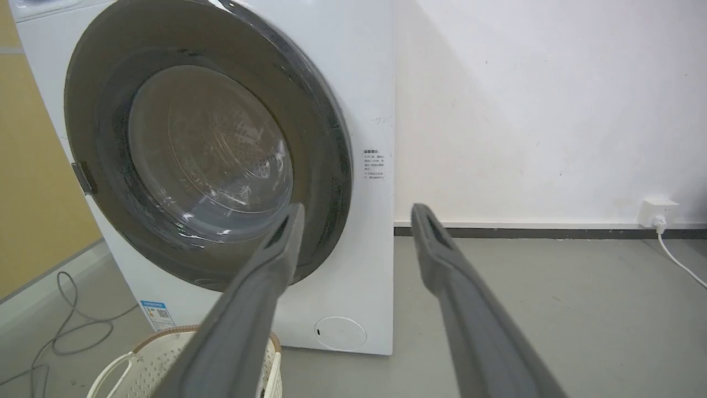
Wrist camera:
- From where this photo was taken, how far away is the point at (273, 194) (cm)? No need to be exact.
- The camera is 50 centimetres from the point at (273, 194).
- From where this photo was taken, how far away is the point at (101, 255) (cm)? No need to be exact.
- The camera is 107 centimetres from the point at (101, 255).
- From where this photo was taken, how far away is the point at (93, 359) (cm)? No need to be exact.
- The camera is 66 centimetres from the point at (93, 359).
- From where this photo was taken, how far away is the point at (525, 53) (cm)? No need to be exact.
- The camera is 76 centimetres from the point at (525, 53).
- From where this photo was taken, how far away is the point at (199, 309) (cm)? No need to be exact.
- The camera is 61 centimetres from the point at (199, 309).
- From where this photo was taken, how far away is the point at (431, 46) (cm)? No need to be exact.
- The camera is 79 centimetres from the point at (431, 46).
